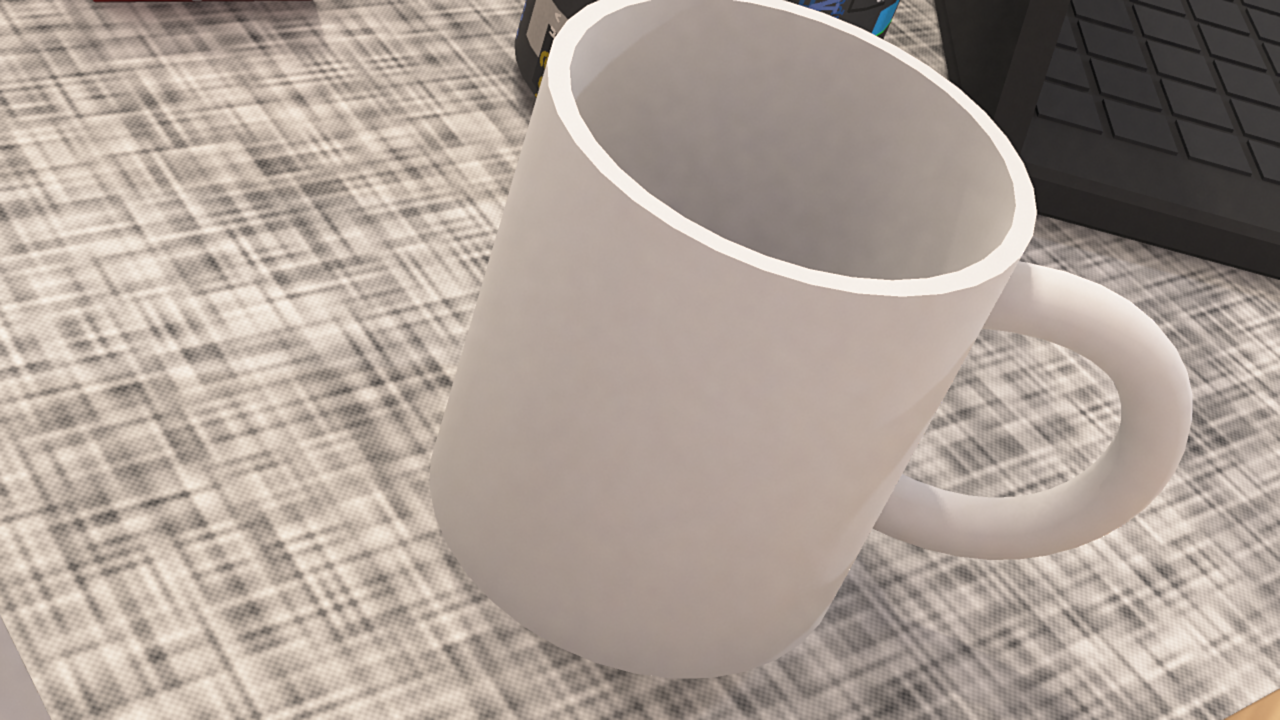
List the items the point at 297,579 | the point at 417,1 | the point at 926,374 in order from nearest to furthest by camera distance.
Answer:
1. the point at 926,374
2. the point at 297,579
3. the point at 417,1

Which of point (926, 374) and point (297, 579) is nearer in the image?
point (926, 374)

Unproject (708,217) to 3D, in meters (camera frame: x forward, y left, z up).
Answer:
(0.280, -0.011, 0.023)

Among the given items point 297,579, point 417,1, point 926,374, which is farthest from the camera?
point 417,1

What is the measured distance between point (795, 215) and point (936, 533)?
0.182ft

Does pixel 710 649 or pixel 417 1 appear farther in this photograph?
pixel 417 1

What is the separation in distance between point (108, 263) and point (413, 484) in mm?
66

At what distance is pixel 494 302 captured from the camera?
9.41 inches

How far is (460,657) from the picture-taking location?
0.245 m

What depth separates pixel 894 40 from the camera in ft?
1.400

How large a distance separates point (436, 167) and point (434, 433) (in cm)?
7.4

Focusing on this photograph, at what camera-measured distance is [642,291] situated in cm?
21.2

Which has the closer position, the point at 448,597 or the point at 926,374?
the point at 926,374

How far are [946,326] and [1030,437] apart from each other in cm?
11.2

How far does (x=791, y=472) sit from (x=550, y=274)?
4.1 cm

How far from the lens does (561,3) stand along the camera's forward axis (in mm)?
336

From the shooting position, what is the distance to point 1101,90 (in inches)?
16.12

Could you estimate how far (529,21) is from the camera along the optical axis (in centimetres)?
35.0

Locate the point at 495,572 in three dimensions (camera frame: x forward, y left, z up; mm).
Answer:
(252, 21, -31)

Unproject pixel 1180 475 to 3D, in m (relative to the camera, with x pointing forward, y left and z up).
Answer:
(0.326, -0.103, -0.022)

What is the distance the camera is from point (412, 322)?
0.971ft

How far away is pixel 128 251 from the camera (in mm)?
289

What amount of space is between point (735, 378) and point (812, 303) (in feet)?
0.050
